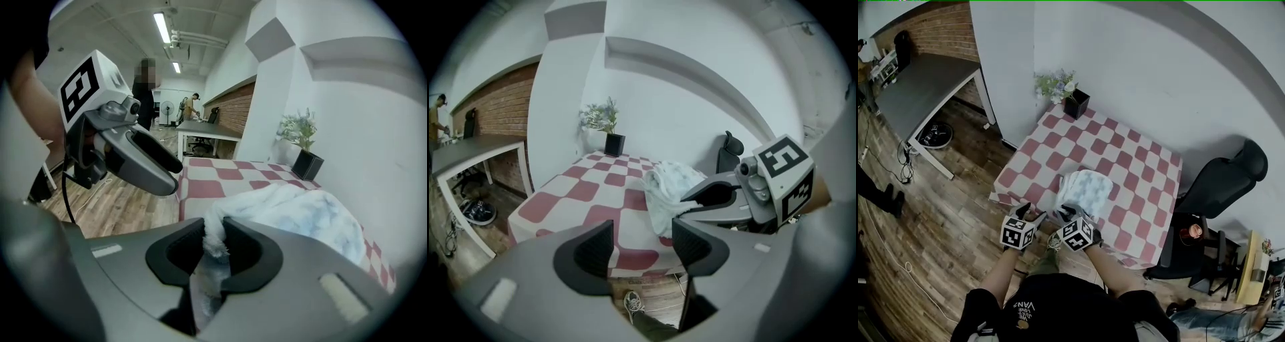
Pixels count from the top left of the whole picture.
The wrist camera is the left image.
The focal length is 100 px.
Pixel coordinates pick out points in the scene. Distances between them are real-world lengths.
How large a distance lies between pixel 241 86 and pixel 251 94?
0.941 ft

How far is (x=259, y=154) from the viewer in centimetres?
65.8

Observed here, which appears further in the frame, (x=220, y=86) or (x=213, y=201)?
(x=220, y=86)

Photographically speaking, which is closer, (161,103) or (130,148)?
(130,148)

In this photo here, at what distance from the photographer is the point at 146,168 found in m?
0.086

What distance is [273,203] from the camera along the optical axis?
0.385 ft

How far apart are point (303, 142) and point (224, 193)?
43.4 centimetres

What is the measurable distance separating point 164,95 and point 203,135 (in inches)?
214.08

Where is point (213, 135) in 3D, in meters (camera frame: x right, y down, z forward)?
(-0.018, -0.370, 1.119)

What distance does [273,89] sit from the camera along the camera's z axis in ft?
1.618

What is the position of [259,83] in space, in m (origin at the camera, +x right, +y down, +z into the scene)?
(0.358, -0.674, 0.615)

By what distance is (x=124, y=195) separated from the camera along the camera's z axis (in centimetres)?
105.3

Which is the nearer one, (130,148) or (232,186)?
(130,148)

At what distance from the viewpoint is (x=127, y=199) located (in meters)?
1.024

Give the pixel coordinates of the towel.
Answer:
(300, 211)

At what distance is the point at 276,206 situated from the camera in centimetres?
11.5

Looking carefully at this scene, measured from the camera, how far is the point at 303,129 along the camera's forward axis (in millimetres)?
304

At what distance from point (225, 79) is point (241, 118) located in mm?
1049
